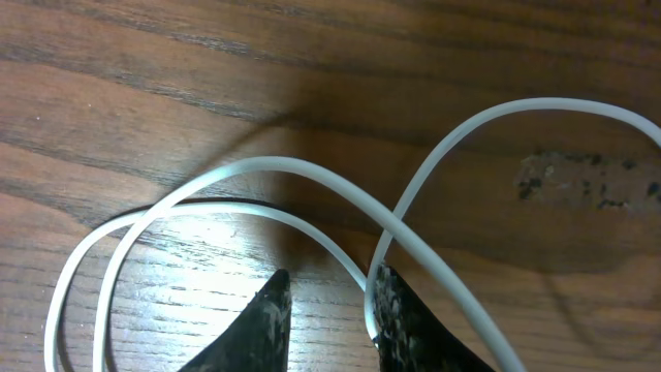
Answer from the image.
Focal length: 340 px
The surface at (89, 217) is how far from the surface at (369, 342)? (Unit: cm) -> ~9.7 cm
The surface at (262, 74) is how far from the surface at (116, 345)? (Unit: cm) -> ~10.0 cm
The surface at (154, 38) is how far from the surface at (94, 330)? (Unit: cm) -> ~9.3 cm
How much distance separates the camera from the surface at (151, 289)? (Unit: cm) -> ~10.6 cm
